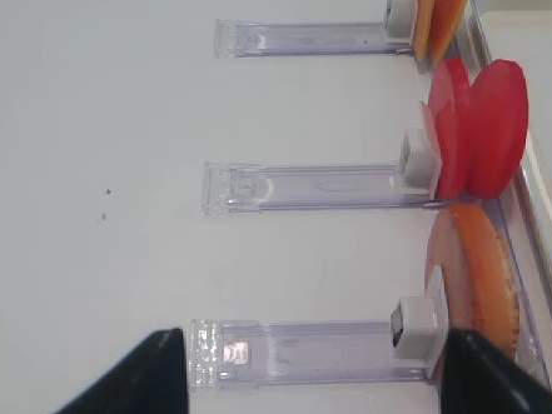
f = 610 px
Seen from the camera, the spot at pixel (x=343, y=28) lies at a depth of 48.7 cm.
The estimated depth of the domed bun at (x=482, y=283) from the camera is 24.5 cm.
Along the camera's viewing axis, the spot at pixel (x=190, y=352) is 33.2 cm out.
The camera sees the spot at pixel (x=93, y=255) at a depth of 37.0 cm.
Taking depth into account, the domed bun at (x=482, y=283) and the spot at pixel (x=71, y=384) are 21.3 cm apart.
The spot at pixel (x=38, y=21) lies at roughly 50.4 cm from the camera.
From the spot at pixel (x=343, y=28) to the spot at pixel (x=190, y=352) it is 28.7 cm.
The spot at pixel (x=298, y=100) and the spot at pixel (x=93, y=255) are 17.9 cm apart.
